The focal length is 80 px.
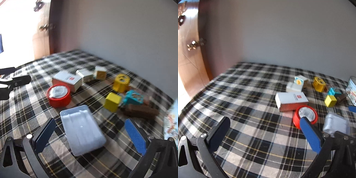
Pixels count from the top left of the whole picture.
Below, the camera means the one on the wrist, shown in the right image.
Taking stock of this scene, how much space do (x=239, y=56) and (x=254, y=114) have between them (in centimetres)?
41.4

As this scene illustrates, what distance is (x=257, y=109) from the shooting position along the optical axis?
0.633 ft

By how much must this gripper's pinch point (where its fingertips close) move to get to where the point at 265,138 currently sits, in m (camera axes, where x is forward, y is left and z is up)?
(0.005, -0.002, -0.049)

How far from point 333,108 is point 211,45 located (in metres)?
0.771

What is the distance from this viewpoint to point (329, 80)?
1.059 feet

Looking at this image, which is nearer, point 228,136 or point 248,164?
point 248,164

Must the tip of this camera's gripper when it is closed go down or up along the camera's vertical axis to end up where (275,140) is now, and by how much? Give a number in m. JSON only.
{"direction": "down", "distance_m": 0.051}

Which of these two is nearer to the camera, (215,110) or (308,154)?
(308,154)

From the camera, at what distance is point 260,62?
460mm

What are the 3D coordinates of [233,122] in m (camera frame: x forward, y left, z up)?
(0.159, 0.072, -0.072)

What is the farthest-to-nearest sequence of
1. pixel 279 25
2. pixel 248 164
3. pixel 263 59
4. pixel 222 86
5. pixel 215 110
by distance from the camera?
pixel 263 59 → pixel 279 25 → pixel 222 86 → pixel 215 110 → pixel 248 164

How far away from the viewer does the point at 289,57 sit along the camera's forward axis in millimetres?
398

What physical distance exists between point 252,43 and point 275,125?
421 mm

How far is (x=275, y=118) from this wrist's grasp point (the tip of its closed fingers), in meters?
0.055

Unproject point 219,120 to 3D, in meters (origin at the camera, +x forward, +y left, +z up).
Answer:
(0.161, 0.111, -0.072)

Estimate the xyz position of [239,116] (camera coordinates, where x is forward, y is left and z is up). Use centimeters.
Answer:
(17.5, 6.3, -6.1)

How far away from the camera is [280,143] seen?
0.410 feet

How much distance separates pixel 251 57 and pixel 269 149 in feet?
1.502

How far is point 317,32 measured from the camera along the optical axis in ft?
0.893

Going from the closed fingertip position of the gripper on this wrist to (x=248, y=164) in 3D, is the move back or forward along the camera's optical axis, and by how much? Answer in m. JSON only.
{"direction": "back", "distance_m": 0.037}

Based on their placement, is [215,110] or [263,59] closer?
[215,110]

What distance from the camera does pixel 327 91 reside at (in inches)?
9.49

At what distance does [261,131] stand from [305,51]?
15.47 inches

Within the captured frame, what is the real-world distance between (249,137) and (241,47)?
1.525ft

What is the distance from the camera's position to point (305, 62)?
0.383 metres

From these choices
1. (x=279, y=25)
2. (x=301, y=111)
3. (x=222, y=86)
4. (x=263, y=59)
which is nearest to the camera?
(x=301, y=111)

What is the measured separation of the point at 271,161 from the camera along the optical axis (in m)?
0.097
